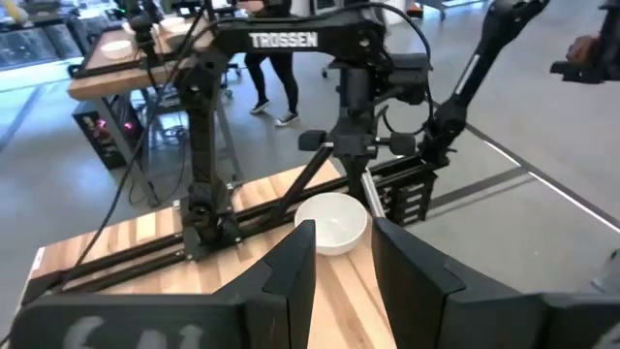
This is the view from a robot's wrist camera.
How far away from the viewer does the white bowl seen at 333,209 sit? Roughly is fine. Don't use digits.
seventy centimetres
Let me check the distance from the white bowl seen at 333,209 to the spot at pixel 248,138. Roughly is fine. Don't use digits.
two hundred eight centimetres
From the camera's viewpoint, is the spot at pixel 466,164 closer in than the spot at pixel 550,100?
yep
How far apart, point to point, are the spot at pixel 487,160 and the spot at pixel 60,214? Roughly is fine. Don't use digits.
two hundred ninety-seven centimetres
Camera-to-spot at pixel 320,187 range? Roughly is fine. Don't use digits.
eighty-two centimetres
Can you tell if the spot at pixel 487,160 is more than 300 centimetres away from the camera?
nope
